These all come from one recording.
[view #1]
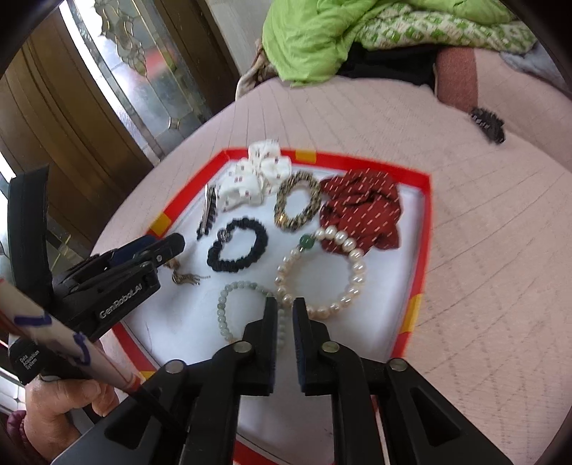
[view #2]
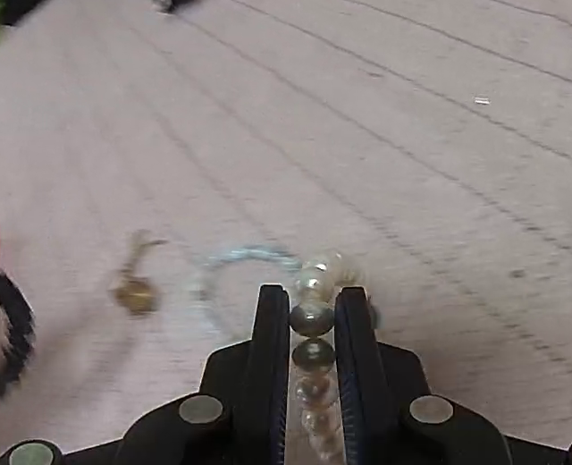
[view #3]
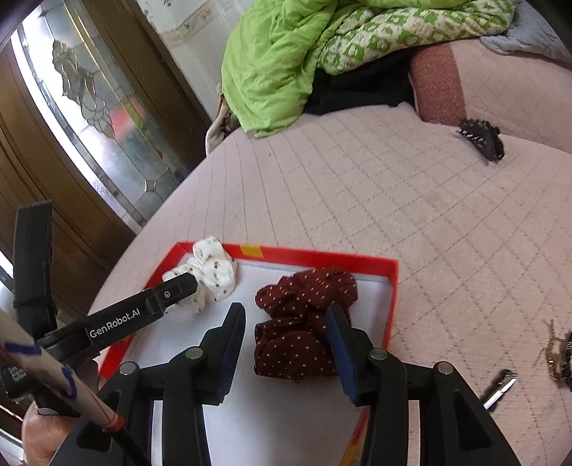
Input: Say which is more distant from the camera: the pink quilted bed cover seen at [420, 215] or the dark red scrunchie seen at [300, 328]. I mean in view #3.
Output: the pink quilted bed cover
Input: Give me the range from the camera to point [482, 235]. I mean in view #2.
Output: 19.6 centimetres
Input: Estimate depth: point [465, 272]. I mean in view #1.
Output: 13.7 centimetres
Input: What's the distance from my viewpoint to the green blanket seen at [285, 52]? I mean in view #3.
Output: 38.8 centimetres
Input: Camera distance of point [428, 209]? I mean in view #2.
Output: 21.5 centimetres
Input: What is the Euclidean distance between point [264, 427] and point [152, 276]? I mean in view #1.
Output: 12.7 centimetres
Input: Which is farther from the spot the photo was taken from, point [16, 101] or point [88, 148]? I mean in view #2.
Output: point [16, 101]
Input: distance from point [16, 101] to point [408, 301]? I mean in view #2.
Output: 48.1 centimetres
